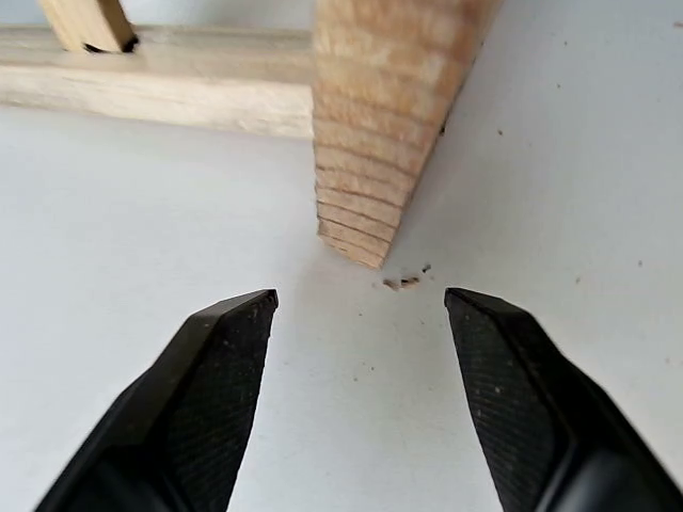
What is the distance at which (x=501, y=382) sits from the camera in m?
0.066

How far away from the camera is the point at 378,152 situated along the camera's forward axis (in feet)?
0.231

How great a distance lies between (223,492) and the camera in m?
0.068

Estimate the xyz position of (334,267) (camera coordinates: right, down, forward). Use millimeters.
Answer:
(-7, -4, 120)

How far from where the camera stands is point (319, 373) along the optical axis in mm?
100

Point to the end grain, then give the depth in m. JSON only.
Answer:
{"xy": [384, 129], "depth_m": 0.065}

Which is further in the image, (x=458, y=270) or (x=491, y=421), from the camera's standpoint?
(x=458, y=270)

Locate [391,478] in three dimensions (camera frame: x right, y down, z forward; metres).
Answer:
(0.010, 0.052, 0.084)

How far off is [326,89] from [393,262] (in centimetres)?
6.6

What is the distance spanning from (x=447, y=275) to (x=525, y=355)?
0.167ft

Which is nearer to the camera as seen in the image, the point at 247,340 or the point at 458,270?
the point at 247,340

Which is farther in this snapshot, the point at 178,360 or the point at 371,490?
the point at 371,490

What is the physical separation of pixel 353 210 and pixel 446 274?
0.132 feet

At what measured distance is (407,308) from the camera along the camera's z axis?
0.110 meters

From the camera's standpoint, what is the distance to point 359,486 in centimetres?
8.3

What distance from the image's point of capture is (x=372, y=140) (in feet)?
0.223

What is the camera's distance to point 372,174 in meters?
0.077
